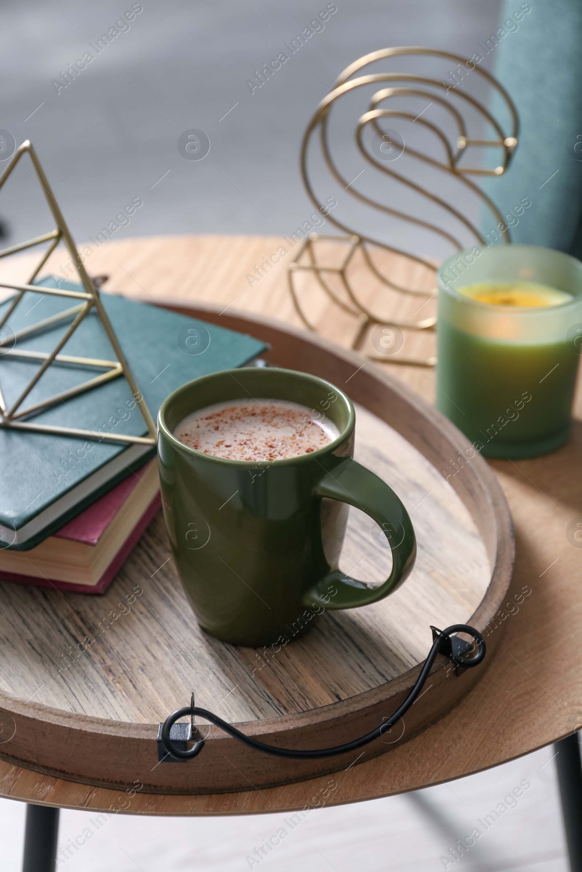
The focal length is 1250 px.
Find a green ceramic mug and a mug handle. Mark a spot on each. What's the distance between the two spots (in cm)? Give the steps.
Green ceramic mug: pixel (270, 516), depth ~ 51.7 cm
Mug handle: pixel (385, 516), depth ~ 50.4 cm
Offset in the image plane ~ 4.6 cm
Depth offset = 51.7 - 50.4 = 1.3 cm
Distance = sqrt(offset in the image plane**2 + depth offset**2) = sqrt(4.6**2 + 1.3**2) = 4.8 cm
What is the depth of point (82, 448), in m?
0.598
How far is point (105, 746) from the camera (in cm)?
50.1
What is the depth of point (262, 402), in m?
0.572
